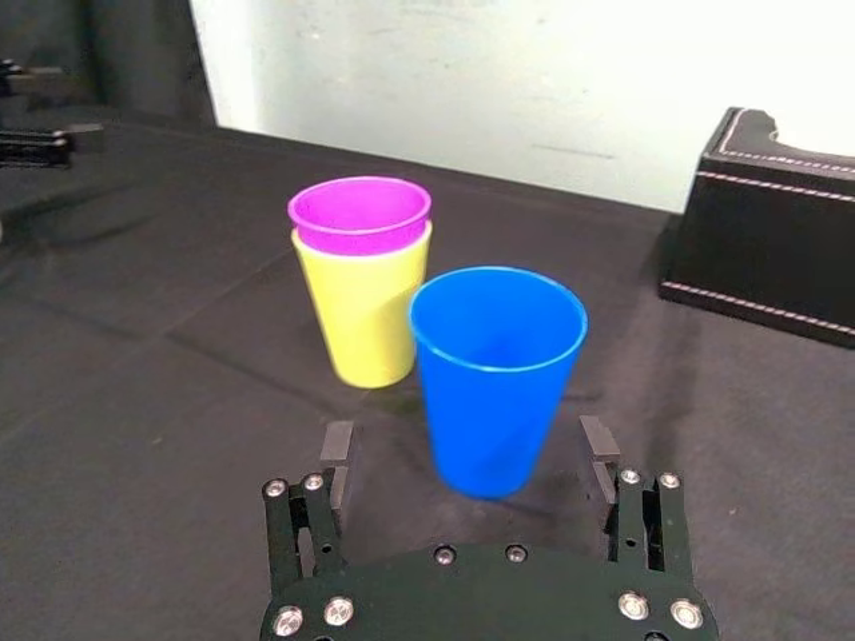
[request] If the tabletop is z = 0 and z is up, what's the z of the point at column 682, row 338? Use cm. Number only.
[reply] 0.0
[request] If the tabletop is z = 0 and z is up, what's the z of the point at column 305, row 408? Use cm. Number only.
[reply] 0.0
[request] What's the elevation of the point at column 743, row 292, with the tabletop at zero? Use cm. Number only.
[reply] 2.0
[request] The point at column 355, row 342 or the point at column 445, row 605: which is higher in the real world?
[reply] point at column 445, row 605
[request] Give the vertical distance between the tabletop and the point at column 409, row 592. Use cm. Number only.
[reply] 9.0
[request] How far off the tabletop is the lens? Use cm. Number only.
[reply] 18.9
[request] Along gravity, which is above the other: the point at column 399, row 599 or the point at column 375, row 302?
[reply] point at column 399, row 599
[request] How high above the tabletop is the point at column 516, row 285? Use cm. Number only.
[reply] 7.6
